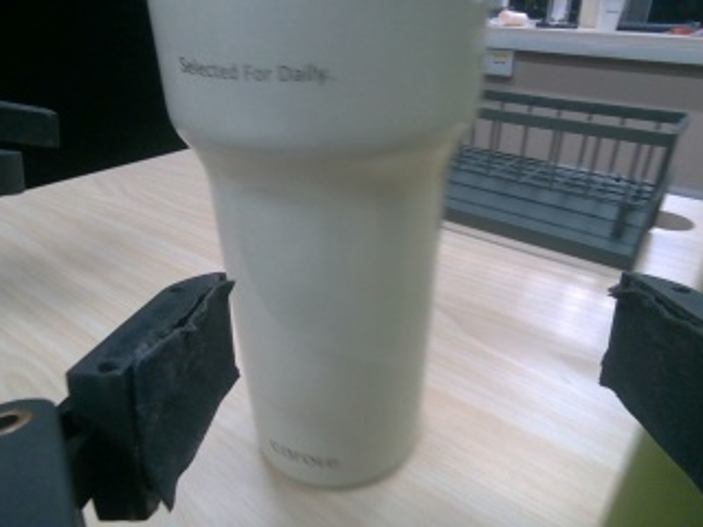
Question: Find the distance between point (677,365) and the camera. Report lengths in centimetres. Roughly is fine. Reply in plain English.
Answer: Point (677,365) appears at a camera distance of 8 centimetres.

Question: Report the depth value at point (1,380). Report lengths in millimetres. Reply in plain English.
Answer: The z-distance from the camera to point (1,380) is 256 millimetres.

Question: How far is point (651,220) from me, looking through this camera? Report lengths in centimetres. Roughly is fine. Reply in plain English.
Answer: In camera coordinates, point (651,220) has a depth of 37 centimetres.

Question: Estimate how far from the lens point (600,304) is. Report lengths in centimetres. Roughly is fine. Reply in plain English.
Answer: Point (600,304) appears at a camera distance of 32 centimetres.

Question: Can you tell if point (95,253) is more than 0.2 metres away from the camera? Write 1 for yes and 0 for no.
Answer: 1

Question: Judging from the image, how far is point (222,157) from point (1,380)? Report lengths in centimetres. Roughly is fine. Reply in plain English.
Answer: The direct distance between point (222,157) and point (1,380) works out to 21 centimetres.

